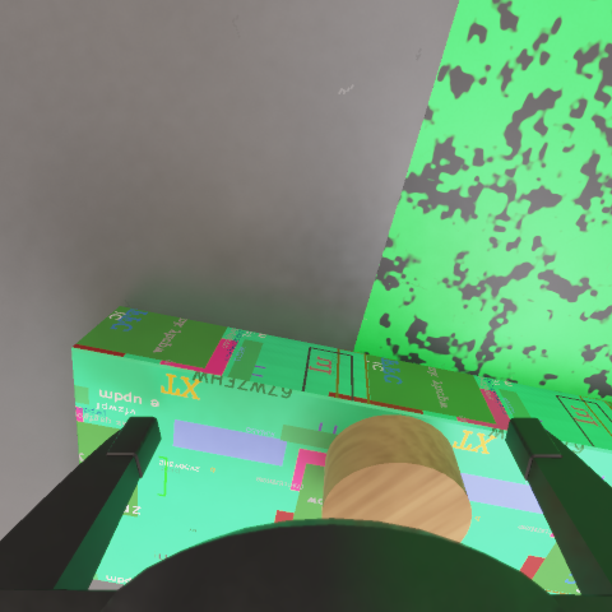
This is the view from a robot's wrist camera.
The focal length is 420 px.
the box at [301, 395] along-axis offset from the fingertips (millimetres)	10
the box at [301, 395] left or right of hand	left
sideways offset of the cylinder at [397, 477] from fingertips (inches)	0.8 to the right
